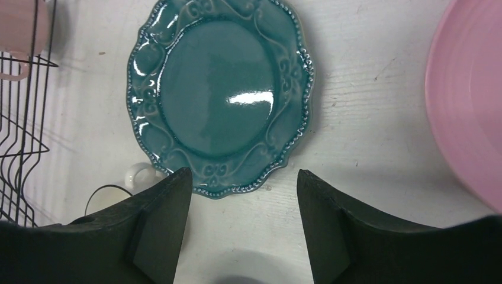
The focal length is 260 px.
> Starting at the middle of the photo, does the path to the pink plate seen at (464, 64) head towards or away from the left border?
away from
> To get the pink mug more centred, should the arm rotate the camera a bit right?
no
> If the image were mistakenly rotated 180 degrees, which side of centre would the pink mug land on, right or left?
right
